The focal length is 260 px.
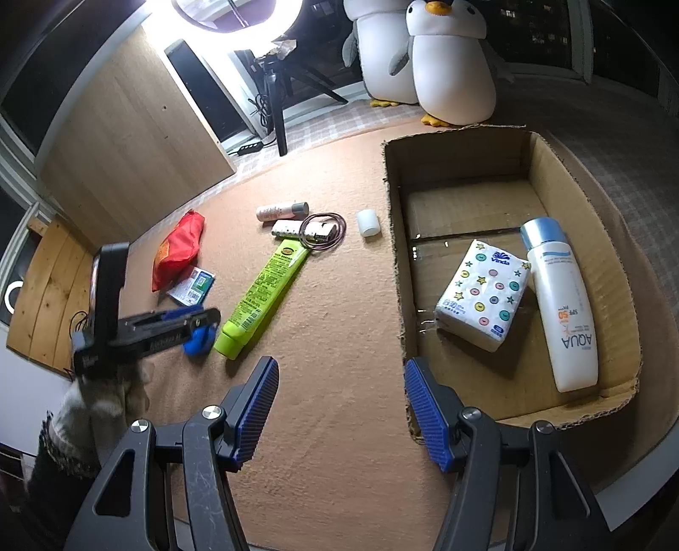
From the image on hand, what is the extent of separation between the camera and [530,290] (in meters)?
0.176

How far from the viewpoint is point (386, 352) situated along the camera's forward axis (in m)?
0.208

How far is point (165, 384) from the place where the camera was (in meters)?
0.281

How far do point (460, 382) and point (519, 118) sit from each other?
0.409 m

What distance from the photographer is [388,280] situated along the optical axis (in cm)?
23.6

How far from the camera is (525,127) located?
0.578 feet

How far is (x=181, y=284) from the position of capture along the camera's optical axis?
338 mm

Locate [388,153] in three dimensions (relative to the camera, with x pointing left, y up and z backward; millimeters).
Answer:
(-47, 138, -228)

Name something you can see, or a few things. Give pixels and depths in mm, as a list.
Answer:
- cardboard box (515, 143): 196 mm

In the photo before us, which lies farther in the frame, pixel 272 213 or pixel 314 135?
pixel 314 135

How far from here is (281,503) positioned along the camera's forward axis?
0.175m

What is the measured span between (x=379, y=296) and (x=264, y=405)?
0.517 ft

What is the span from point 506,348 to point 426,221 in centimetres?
14.0

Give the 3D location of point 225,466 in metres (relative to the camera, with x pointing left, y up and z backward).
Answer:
(0.035, -0.052, -0.061)

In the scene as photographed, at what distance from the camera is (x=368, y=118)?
383 millimetres

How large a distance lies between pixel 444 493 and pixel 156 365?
38.4cm

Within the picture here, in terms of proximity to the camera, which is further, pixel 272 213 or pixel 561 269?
pixel 272 213

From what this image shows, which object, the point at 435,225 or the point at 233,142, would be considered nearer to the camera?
the point at 435,225
